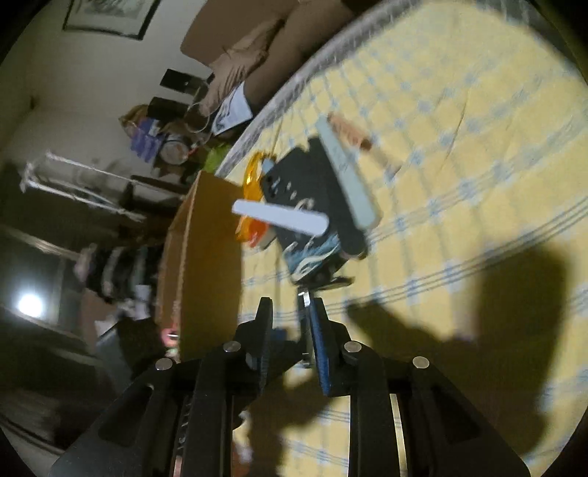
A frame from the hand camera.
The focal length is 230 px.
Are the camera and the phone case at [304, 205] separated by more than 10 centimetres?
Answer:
Yes.
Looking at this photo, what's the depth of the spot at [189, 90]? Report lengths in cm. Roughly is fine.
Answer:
134 centimetres.
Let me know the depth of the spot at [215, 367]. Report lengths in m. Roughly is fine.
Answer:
0.07 metres.
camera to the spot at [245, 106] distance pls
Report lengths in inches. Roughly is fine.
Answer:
34 inches.
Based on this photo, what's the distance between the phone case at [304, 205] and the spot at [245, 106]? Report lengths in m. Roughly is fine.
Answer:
0.87 metres.
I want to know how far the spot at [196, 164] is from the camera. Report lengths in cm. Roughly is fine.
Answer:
160 centimetres.
